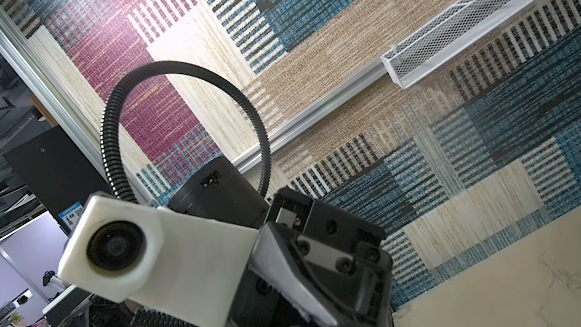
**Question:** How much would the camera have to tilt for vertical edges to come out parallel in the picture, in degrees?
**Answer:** 10 degrees.

